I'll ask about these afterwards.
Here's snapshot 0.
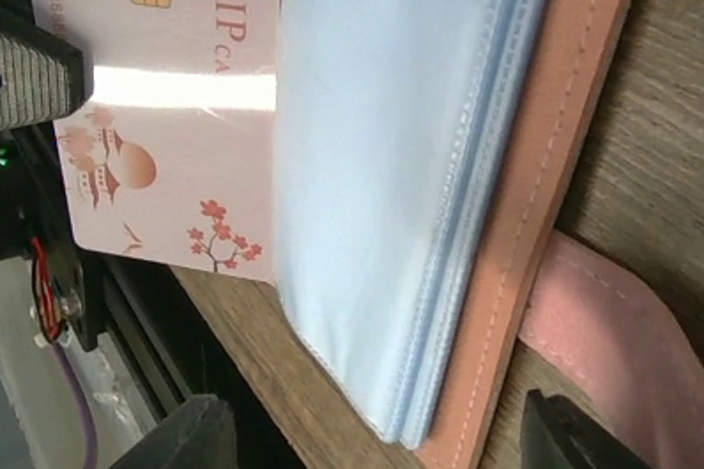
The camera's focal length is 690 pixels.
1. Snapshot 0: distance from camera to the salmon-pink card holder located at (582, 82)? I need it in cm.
Its depth is about 9.0cm.
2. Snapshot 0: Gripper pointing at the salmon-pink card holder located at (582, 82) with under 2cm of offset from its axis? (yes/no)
No.
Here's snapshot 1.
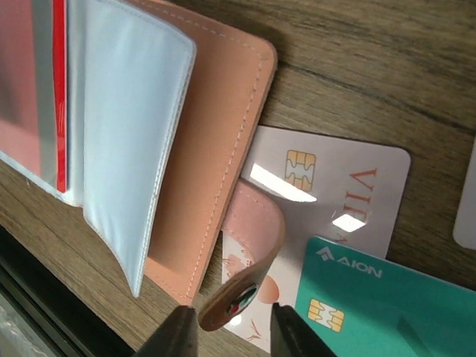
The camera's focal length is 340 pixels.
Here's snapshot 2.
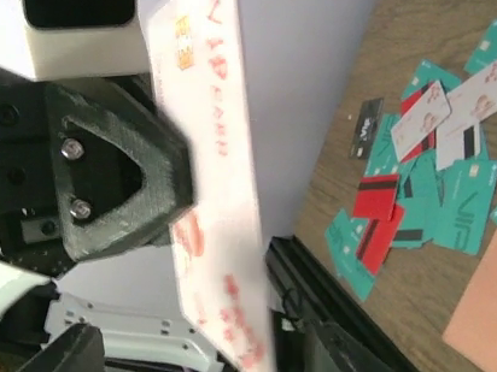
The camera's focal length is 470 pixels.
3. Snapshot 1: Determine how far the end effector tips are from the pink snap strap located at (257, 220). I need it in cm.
Roughly 3.3cm.
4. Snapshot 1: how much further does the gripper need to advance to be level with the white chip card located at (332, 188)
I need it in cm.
Something like 1.4cm.
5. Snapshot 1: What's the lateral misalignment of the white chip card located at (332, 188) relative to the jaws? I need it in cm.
About 2.7cm right, I think.
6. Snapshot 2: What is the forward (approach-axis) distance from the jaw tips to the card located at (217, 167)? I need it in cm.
1.9cm or so.
